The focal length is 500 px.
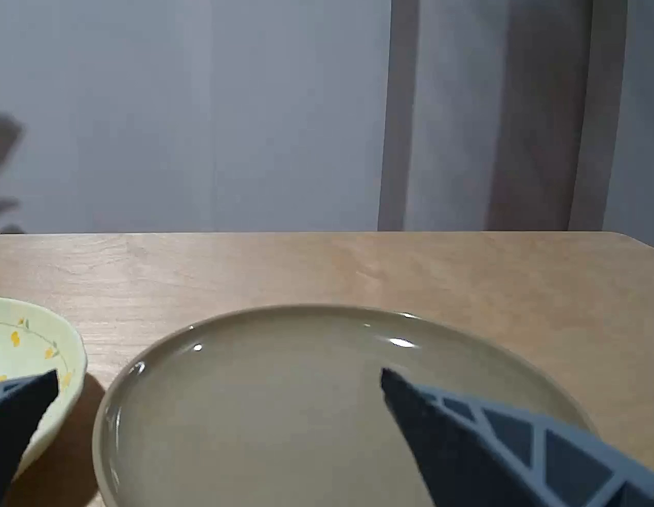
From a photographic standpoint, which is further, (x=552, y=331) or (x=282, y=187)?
(x=282, y=187)

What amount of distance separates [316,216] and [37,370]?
133.9 centimetres

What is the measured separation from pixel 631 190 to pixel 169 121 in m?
1.554

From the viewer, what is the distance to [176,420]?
0.213 meters

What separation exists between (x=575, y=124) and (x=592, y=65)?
21.0 cm

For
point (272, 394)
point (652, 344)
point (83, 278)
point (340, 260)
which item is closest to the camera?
point (272, 394)

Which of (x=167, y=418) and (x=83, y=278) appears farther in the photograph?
(x=83, y=278)

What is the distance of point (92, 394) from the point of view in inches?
9.12

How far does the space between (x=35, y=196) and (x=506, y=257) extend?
1547 millimetres

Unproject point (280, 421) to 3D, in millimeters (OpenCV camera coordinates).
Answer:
(-19, 75, 222)

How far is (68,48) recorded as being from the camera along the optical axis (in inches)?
55.12

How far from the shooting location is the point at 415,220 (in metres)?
1.832

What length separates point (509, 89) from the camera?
5.754 ft

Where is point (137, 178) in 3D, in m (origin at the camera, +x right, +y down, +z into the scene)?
(-0.612, -0.249, 1.571)

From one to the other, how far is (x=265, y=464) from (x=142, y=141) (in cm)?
152.0

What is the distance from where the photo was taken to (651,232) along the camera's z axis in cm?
182.3

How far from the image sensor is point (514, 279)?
16.55 inches

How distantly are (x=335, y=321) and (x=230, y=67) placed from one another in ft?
4.054

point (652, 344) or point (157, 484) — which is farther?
point (652, 344)

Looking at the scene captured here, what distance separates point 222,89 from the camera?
136.9 centimetres

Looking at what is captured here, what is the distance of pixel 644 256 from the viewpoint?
0.498 m

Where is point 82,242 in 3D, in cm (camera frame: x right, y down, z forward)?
(-22.5, -1.0, 43.5)

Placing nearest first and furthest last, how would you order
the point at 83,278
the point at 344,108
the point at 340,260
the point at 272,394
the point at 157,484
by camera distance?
1. the point at 157,484
2. the point at 272,394
3. the point at 83,278
4. the point at 340,260
5. the point at 344,108
